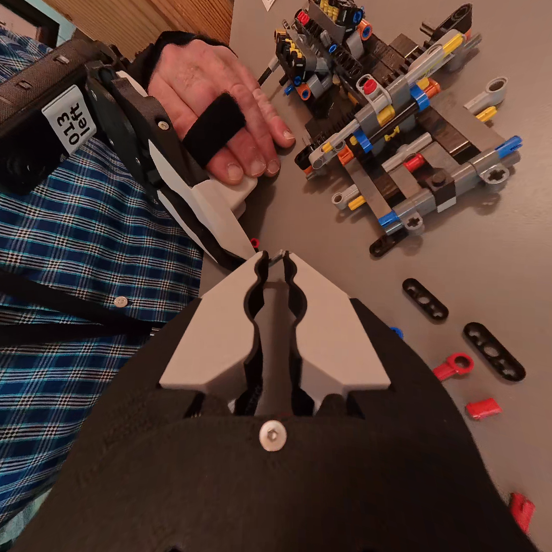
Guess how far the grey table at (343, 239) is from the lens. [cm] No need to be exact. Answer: 15
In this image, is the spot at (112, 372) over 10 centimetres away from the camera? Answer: Yes.
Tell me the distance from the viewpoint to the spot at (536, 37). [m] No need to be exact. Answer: 0.10
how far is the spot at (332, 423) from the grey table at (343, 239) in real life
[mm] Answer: 114
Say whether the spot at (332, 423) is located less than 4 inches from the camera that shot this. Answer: Yes.
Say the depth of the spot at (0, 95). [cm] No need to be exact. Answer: 13
